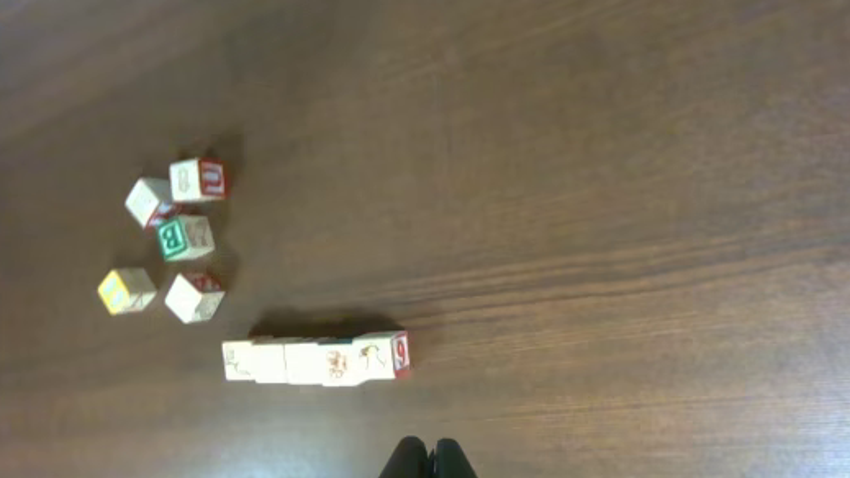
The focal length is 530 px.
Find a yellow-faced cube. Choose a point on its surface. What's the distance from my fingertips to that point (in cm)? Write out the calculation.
Where the fingertips would meet: pixel (424, 465), depth ≈ 9.5 cm
Yellow-faced cube: pixel (126, 290), depth ≈ 46.3 cm
Forward = object depth - fingertip depth = 46.3 - 9.5 = 36.8 cm
Right of the fingertips ≈ -26.2 cm
Down from the fingertips ≈ -1.7 cm
Distance = √(forward² + right² + down²) = √(36.8² + (-26.2)² + (-1.7)²) = 45.2 cm
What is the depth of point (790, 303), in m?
0.304
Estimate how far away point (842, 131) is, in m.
0.291
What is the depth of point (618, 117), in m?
0.334
